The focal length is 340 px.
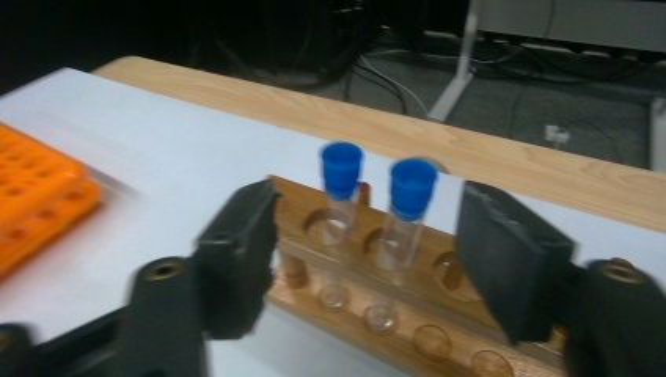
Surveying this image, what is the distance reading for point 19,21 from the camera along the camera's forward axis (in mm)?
928

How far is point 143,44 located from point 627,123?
1.864m

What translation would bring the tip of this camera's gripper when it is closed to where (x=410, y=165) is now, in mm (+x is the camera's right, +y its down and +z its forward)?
(19, -14, 9)

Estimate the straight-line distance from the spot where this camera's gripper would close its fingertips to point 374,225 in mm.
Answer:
42

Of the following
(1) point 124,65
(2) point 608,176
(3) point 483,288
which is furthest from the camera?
(1) point 124,65

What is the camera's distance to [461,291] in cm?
13.2

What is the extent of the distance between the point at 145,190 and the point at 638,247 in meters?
0.387

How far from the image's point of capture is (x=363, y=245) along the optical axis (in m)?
0.146

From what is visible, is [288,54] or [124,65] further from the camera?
[288,54]

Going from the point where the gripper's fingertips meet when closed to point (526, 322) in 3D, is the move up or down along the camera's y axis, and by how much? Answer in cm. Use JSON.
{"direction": "down", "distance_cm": 2.2}

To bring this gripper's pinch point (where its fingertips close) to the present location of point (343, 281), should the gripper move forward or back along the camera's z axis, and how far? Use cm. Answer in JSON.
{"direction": "forward", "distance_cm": 7.6}

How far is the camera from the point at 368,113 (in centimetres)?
40.3

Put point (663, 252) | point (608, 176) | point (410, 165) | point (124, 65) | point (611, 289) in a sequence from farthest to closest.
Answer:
point (124, 65)
point (608, 176)
point (663, 252)
point (410, 165)
point (611, 289)

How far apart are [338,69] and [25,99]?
1.365m

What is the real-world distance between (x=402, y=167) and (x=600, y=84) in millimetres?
1836

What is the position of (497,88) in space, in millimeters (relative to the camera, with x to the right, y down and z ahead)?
(737, -445, 1521)

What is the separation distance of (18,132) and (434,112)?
4.351ft

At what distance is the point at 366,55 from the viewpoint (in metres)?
1.870

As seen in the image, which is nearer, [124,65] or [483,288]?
[483,288]

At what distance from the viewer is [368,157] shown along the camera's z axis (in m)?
0.317

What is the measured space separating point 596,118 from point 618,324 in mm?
1629

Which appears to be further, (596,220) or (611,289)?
(596,220)

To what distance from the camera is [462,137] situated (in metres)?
0.358

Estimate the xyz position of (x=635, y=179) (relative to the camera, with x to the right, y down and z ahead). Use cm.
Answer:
(26.6, -0.7, 29.7)

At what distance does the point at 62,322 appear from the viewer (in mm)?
223

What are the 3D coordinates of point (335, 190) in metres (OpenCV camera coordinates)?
(0.001, 0.001, 0.133)

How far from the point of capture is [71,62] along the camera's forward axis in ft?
3.507
